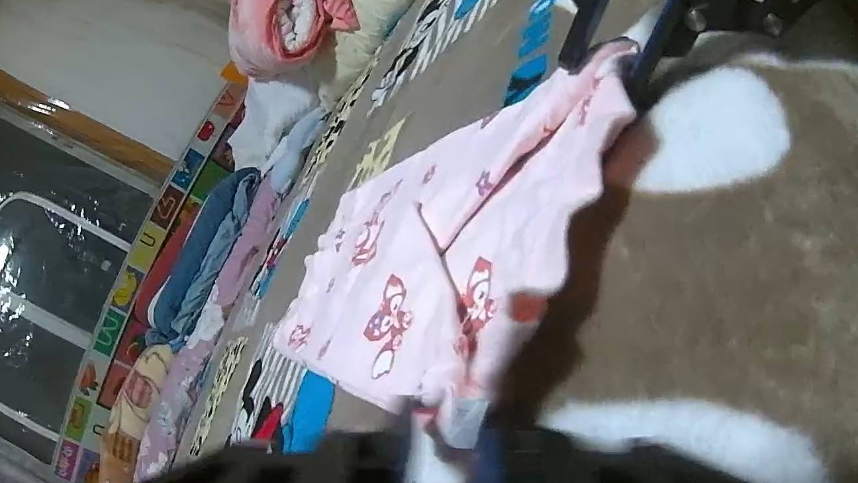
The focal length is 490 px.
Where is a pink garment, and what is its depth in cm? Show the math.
Position in the image: (412, 301)
Opposite edges: (360, 397), (544, 82)
Apparent span = sqrt((544 - 360)^2 + (397 - 82)^2) = 365 px
Physical span ≈ 16.3 cm
Distance = focal length * physical span / apparent span = 490 * 16.3 / 365 = 21.9 cm
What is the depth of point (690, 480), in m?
0.076
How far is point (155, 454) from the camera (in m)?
1.146
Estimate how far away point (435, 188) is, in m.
0.263
